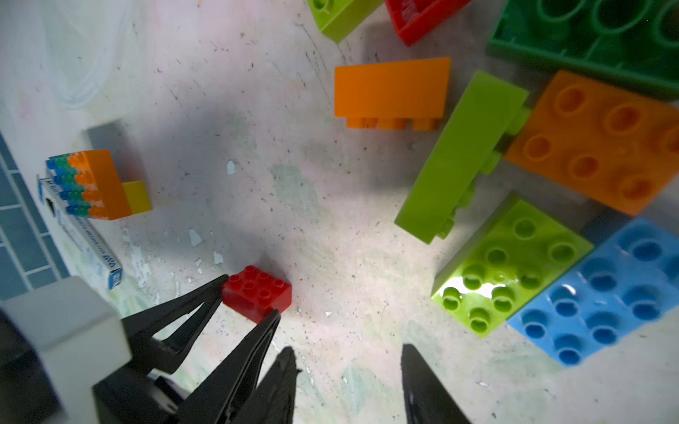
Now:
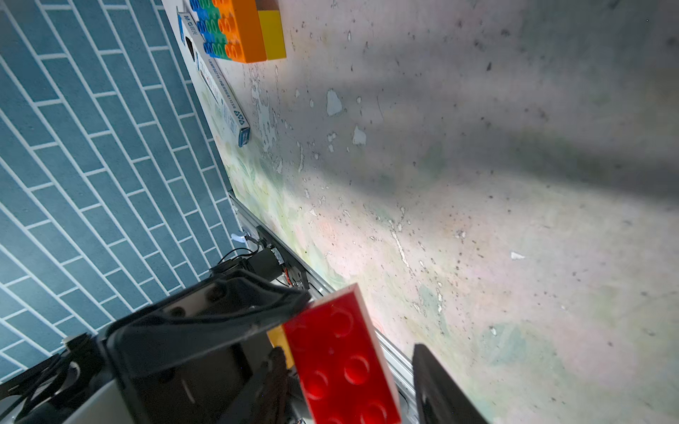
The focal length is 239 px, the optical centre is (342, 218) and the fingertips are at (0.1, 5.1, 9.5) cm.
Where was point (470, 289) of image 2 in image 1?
[319, 351]
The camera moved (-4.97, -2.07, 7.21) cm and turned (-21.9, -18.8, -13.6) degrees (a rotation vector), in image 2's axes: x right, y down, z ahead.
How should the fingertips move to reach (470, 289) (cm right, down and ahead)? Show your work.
Match in image 1: (319, 351)
Lens distortion: small
Without the rotation = (319, 351) rotated by (21.9, 18.8, 13.6) degrees = (379, 250)
Disparity in x = 379 - 470 = -91 px
Pixels from centre = 379 - 342 = 37 px
Depth = (focal length × move right - pixels from centre × move ahead) / disparity = (239 × (-4.97) - 37 × 7.21) / (-91) = (-1187.83 - 266.77) / (-91) = -1454.6 / (-91) = 16.0 cm
Right of the camera ≈ 8.6 cm
Down from the camera ≈ 4.4 cm
From the fingertips = (right, down, depth) - fingertips = (8.6, 4.4, 16.0) - (0.1, 5.1, 9.5) = (8.5, -0.7, 6.5) cm
Is that point where the fingertips would close? no
